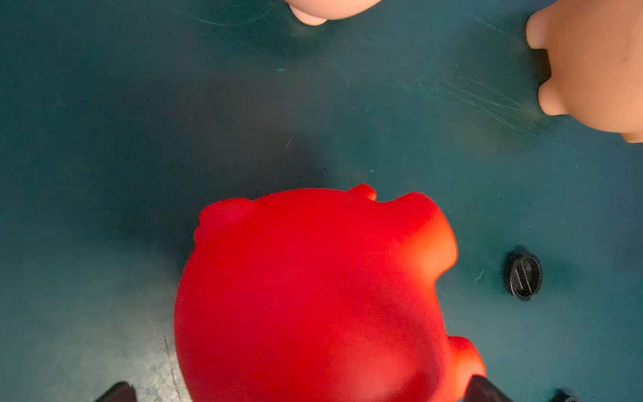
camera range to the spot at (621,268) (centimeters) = 33
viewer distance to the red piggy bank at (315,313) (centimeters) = 9
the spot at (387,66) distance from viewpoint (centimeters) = 21
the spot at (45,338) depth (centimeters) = 14
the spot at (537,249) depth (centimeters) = 28
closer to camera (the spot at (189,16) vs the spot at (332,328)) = spot at (332,328)
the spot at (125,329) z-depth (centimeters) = 15
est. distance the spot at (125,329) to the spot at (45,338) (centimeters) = 3
